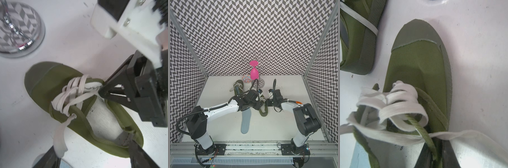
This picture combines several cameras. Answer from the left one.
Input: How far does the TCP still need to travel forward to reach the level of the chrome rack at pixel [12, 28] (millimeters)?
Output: 211 mm
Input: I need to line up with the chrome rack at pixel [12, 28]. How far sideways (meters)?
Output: Left by 0.191 m
